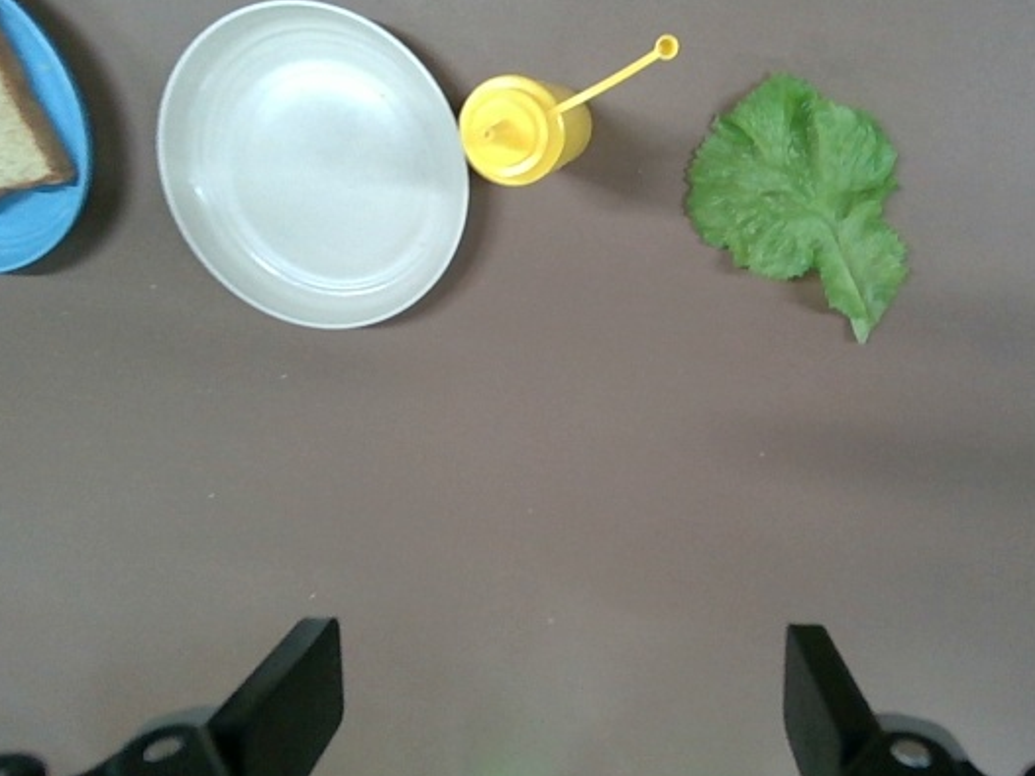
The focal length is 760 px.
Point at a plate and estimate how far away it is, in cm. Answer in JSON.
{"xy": [311, 160], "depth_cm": 48.5}
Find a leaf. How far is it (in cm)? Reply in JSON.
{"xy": [792, 173], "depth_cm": 45.4}
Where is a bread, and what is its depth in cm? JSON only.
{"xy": [28, 156], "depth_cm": 48.6}
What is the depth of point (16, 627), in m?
0.646
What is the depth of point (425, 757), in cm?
65.4
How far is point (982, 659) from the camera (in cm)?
57.0
